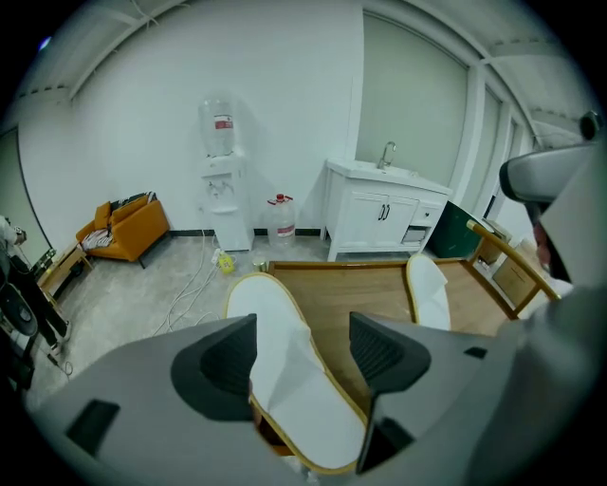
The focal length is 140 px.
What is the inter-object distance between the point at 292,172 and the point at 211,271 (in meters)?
1.101

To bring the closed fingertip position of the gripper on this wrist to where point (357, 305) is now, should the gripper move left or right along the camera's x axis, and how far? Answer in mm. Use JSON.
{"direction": "right", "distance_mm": 84}

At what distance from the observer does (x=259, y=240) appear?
146.7cm

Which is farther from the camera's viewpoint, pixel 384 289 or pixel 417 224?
pixel 417 224

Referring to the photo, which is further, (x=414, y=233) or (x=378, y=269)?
(x=414, y=233)

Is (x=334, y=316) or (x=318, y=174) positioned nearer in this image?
(x=334, y=316)

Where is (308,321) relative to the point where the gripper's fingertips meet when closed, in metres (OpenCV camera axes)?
(-0.001, 0.063, 0.094)

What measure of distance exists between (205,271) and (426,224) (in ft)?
6.357

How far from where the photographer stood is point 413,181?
77.1 centimetres

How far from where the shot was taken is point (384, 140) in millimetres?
1066

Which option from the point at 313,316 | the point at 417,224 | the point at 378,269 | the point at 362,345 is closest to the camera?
the point at 362,345

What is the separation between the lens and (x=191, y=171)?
105.1cm

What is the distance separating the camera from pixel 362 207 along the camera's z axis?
899mm

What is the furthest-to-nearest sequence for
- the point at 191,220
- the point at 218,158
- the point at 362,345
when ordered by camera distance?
the point at 191,220, the point at 218,158, the point at 362,345

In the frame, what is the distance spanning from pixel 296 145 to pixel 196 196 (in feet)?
3.568

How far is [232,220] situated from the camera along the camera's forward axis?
1.114 meters

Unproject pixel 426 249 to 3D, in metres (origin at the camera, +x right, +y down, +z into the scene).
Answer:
(1.515, 0.051, 1.464)

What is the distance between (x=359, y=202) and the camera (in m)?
0.875

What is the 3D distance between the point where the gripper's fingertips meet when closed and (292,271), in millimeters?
174

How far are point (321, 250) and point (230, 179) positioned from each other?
3.245 feet

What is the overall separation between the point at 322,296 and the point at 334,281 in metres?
0.043

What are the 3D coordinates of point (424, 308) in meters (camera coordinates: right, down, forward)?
(0.224, 0.119, 0.207)

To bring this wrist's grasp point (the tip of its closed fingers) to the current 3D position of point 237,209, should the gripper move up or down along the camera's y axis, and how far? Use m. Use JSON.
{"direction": "up", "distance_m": 0.339}

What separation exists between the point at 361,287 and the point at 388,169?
4.326 ft

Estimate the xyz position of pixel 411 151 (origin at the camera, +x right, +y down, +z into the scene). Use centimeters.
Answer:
(110.3, -97.0, 111.8)

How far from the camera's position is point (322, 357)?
162 mm

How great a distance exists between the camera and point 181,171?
1.033 meters
